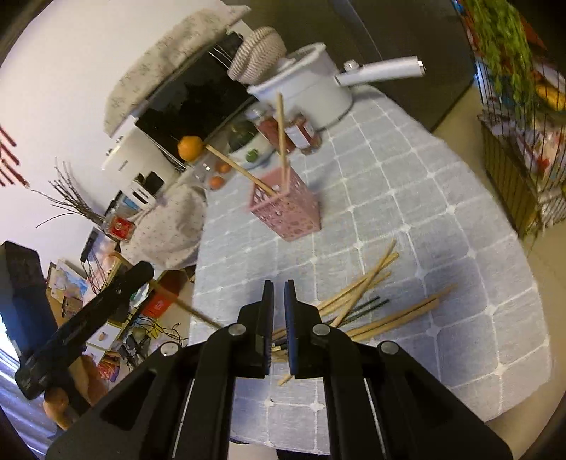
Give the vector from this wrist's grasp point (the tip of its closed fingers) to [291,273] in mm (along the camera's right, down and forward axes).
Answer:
(19, 26, 213)

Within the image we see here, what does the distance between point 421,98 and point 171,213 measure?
1007 mm

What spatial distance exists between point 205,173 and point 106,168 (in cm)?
42.8

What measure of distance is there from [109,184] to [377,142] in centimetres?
116.8

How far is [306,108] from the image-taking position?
0.436 meters

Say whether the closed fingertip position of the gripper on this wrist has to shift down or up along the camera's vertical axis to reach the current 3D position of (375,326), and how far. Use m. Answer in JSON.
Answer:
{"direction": "down", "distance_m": 0.069}

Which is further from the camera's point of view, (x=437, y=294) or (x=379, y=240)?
(x=379, y=240)

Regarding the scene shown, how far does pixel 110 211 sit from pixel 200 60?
74.3cm

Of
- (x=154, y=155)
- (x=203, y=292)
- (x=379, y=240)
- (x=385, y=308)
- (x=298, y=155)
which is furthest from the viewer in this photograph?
(x=154, y=155)

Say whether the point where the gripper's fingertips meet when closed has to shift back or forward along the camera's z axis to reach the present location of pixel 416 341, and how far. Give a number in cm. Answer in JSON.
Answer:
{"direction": "forward", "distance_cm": 5.0}

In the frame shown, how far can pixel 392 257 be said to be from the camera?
251 mm

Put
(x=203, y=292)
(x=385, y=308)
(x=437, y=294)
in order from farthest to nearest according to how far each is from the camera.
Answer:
(x=203, y=292)
(x=385, y=308)
(x=437, y=294)

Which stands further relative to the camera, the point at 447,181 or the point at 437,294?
the point at 447,181

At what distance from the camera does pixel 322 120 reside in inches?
18.30

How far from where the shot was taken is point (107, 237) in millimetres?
966

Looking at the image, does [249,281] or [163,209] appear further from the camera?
[163,209]

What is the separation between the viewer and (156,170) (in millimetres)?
704

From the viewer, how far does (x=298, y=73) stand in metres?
0.368

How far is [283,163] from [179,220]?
0.596 meters

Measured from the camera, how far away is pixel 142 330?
1131mm

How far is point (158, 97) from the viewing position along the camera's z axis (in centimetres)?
51.0

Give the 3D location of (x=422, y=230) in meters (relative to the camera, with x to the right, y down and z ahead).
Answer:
(0.188, -0.005, 0.241)

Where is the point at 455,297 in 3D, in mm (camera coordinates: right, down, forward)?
(194, 70, 173)

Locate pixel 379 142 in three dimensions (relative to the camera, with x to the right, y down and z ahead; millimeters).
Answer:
(194, -177, 363)

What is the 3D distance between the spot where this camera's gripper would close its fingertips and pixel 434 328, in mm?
183

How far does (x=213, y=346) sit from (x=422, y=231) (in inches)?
10.81

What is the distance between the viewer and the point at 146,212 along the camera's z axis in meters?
0.768
